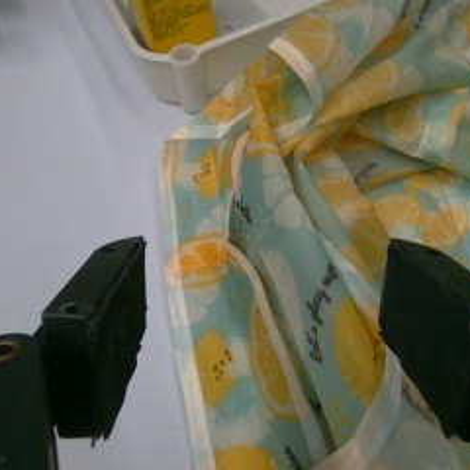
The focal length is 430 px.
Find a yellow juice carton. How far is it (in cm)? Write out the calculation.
Location: (175, 22)
Edges: (138, 26), (214, 26)
Span in the image = 214 - 138 = 76 px
Physical span ~ 4.6 cm
Depth = focal length * physical span / span in the image = 430 * 4.6 / 76 = 26.0 cm
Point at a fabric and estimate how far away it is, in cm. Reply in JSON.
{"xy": [425, 122], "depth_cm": 20.3}
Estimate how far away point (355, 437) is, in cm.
11.8
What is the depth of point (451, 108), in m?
0.203
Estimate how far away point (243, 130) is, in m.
0.207
